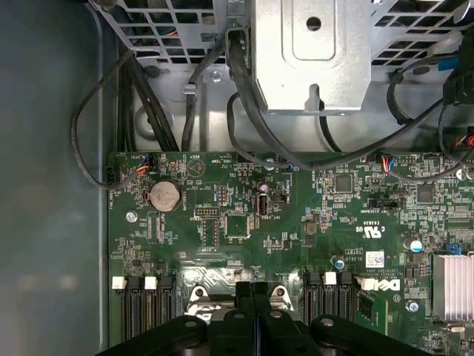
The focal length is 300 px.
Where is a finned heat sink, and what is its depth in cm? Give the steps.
Position in the image: (453, 285)
Edges: (453, 255), (453, 320)
Size in pixels = 320 − 255 = 65 px
Physical size ≈ 4.5 cm
Distance from the camera = focal length × physical size / size in pixels = 300 × 4.5 / 65 = 20.8 cm
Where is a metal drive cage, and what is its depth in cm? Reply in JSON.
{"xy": [311, 52], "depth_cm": 12.1}
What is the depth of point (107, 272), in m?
0.201
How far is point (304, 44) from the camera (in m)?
0.121
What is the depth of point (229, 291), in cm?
20.0
